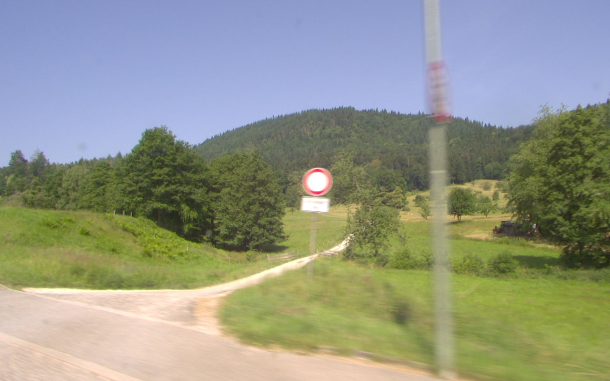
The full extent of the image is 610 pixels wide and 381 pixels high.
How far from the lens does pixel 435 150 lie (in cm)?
370

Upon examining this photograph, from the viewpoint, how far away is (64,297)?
7853 mm

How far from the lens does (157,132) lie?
245 ft

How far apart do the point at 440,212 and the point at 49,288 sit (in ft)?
30.3

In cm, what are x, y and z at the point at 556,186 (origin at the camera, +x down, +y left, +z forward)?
(-32, -2318, 3619)

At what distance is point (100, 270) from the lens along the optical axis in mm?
11546

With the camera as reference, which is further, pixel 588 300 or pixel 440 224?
pixel 588 300

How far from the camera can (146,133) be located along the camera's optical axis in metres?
69.8

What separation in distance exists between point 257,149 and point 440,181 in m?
72.2

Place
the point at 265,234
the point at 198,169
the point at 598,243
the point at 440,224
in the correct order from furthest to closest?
1. the point at 198,169
2. the point at 265,234
3. the point at 598,243
4. the point at 440,224

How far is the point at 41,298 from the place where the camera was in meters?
7.78

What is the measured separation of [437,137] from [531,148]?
2527 inches

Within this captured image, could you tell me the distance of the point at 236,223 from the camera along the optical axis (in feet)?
257

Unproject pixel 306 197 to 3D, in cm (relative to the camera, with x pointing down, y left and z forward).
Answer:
(15, -3, 915)

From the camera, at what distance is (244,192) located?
77.7 meters

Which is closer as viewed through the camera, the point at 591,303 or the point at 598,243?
the point at 591,303

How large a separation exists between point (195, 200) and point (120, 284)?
209 ft

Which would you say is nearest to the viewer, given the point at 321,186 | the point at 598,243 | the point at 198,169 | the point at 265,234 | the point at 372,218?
the point at 321,186

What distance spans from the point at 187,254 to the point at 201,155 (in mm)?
34793

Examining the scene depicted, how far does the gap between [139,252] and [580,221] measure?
3529 cm

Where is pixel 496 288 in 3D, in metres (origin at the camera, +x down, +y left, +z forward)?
(6.75, -13.68, 28.18)

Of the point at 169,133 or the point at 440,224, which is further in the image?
the point at 169,133

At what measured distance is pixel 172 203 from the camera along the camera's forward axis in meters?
70.8
